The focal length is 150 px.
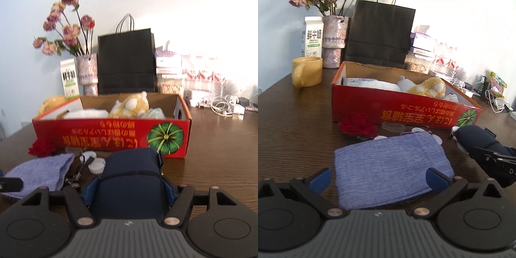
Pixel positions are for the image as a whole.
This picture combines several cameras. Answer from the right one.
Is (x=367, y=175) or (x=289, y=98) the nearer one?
(x=367, y=175)

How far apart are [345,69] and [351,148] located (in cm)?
30.2

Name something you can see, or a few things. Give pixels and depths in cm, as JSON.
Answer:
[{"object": "blue cloth pouch", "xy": [389, 165], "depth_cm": 17.3}, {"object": "red fabric flower", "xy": [358, 124], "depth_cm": 21.4}, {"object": "yellow mug", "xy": [307, 71], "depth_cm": 33.9}, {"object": "yellow plush toy", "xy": [429, 87], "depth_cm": 31.7}]

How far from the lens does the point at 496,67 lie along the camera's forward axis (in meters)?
0.738

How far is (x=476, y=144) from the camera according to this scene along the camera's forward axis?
20.7 cm

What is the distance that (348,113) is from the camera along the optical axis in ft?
0.811

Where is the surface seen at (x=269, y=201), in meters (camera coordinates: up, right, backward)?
(-0.036, -0.058, -0.050)

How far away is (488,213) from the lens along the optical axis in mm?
48

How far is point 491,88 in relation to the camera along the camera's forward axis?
0.772 m

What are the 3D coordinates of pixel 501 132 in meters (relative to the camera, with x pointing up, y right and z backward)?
(-0.010, 0.400, -0.404)

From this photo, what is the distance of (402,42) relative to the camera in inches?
21.25

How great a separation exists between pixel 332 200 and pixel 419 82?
437 millimetres

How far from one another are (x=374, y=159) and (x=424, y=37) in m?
0.563

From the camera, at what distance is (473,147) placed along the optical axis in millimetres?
199

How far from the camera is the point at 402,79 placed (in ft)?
1.226

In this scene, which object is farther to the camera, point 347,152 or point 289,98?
point 289,98

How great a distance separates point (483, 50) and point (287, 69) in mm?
1140

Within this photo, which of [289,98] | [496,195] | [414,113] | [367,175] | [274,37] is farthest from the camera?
[274,37]
